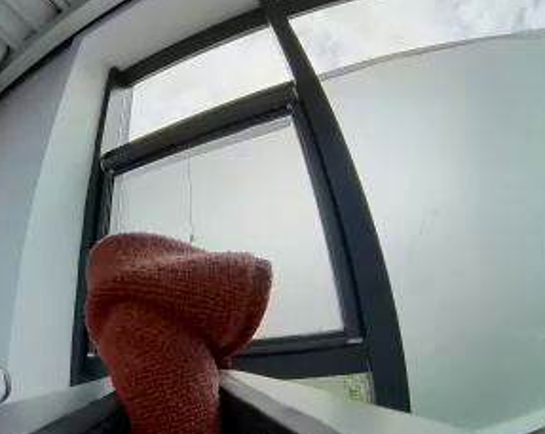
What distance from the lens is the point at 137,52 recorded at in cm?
138.0

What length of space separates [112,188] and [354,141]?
94.7 cm

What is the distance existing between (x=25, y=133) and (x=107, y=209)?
1.835 ft

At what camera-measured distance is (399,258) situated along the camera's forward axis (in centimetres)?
79.0

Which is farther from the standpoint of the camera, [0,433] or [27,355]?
[27,355]

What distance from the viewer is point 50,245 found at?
2.510ft

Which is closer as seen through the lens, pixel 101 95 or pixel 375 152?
pixel 375 152

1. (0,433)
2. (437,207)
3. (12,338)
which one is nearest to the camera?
(0,433)

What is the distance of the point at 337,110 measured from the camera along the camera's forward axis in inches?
40.61

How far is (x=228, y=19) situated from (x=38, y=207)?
1344mm

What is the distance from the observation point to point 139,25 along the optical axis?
4.088 feet

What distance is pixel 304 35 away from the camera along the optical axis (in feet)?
4.201

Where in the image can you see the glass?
(494,224)

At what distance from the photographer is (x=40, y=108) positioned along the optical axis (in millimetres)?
989

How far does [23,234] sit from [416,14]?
74.43 inches

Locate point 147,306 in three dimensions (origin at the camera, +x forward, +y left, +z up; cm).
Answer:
(7.7, 3.6, -2.7)

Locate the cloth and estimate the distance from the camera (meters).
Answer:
(168, 376), 0.070 meters

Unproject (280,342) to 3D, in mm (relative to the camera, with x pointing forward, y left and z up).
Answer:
(705, -29, -316)

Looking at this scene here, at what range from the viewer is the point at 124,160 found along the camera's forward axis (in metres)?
1.065
